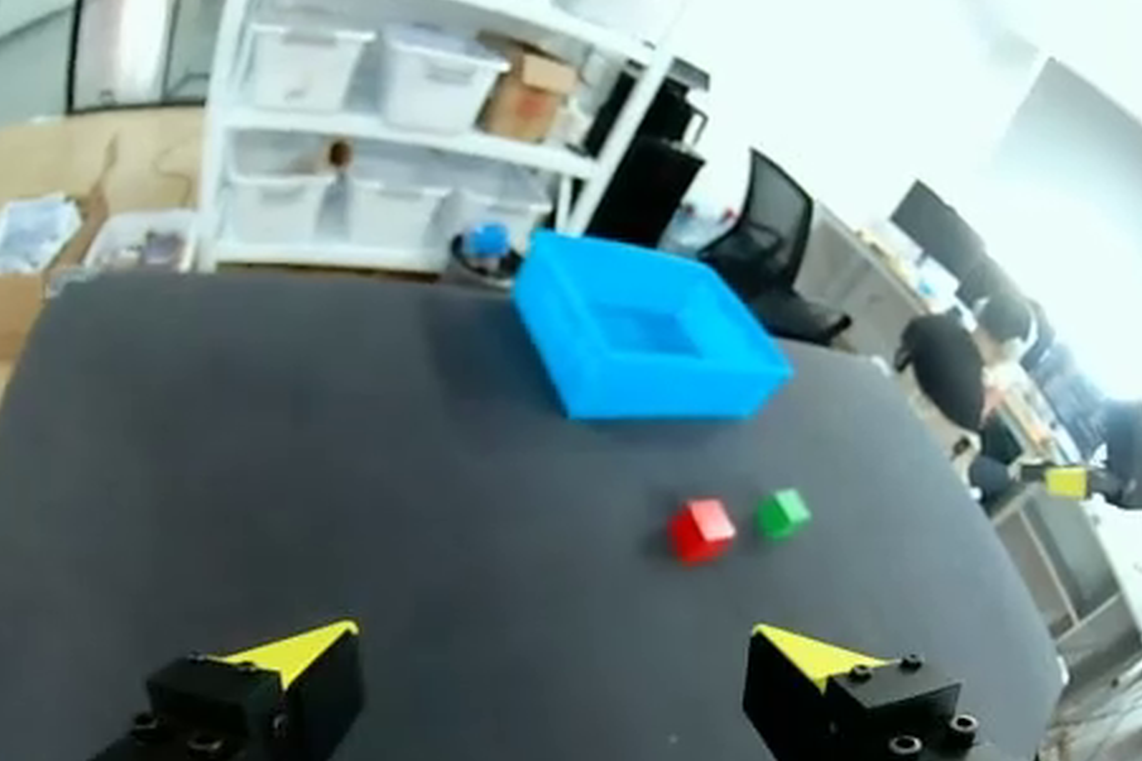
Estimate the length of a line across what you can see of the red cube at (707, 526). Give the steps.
True span ≈ 4.5 cm
Endpoints: (672, 544), (728, 516)
Apparent span = √((728 - 672)² + (544 - 516)²) = 63 px
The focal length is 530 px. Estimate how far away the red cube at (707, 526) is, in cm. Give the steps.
Distance from the camera = focal length · true span / apparent span = 530 · 4.5 / 63 = 37.9 cm
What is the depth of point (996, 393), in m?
1.410
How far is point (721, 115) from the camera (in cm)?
197.5
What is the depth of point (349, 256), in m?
1.416
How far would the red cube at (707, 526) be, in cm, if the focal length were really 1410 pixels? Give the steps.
Distance from the camera = focal length · true span / apparent span = 1410 · 4.5 / 63 = 100.7 cm
